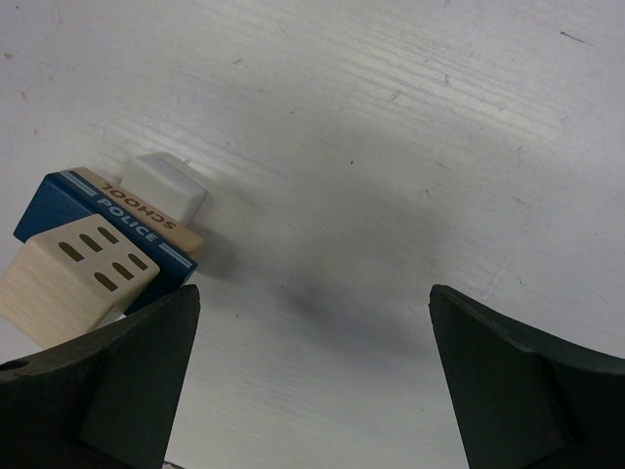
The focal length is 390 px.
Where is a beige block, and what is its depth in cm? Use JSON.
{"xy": [79, 269], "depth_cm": 10.6}
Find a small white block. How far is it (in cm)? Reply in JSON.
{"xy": [150, 178], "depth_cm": 15.8}
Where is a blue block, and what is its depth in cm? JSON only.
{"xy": [63, 199], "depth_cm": 13.1}
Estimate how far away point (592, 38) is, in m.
0.139
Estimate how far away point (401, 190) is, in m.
0.161
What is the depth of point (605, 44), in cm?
13.9
